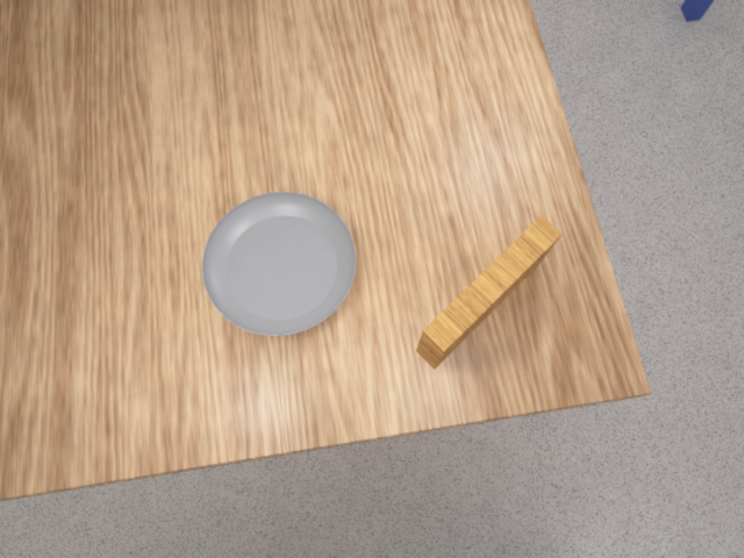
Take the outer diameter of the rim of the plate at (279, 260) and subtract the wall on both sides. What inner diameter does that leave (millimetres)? 234
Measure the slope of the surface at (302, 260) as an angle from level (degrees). 0
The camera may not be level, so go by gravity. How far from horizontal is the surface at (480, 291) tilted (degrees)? 0
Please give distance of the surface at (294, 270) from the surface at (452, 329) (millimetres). 288
